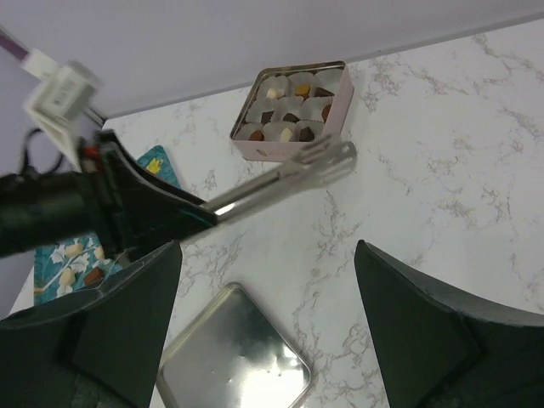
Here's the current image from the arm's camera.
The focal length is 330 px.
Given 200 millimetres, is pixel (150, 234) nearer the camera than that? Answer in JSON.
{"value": false}

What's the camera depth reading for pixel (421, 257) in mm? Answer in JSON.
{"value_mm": 417}

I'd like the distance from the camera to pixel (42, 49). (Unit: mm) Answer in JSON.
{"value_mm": 784}

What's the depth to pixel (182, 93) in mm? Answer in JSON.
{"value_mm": 845}

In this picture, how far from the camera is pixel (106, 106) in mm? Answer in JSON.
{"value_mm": 937}

